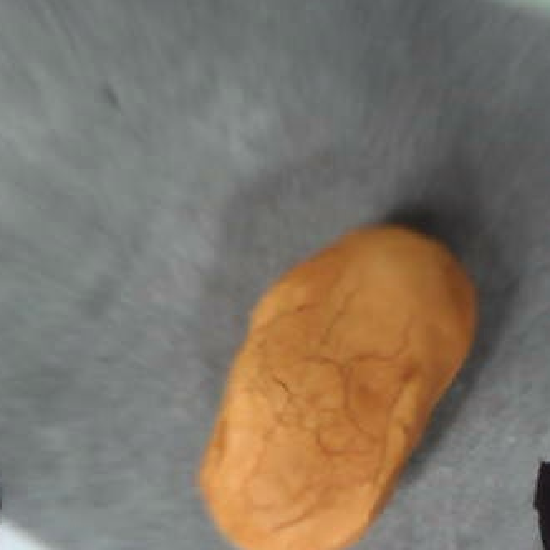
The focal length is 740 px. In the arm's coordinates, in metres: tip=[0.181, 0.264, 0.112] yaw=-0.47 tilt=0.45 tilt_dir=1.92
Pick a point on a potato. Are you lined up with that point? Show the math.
Potato: at (355, 348)
Where the gripper would land: (343, 426)
Error right in the image ~ 0.002 m
Error up in the image ~ 0.018 m
Image right, in the arm's axes = (cos(yaw), sin(yaw)) = (cos(-0.47), sin(-0.47)) = (0.892, -0.453)
Image up, in the arm's axes = (-sin(yaw), cos(yaw)) = (0.453, 0.892)
Move = error right * image right + error up * image up = 0.002 * (0.892, -0.453) + 0.018 * (0.453, 0.892) = (0.010, 0.015) m
Target = tip + move = (0.181, 0.264) + (0.010, 0.015) = (0.191, 0.279) m
Distance to move = sqrt(0.010**2 + 0.015**2) = 0.018 m
Lined up (within 0.02 m)? 0.018 < 0.02, so yes
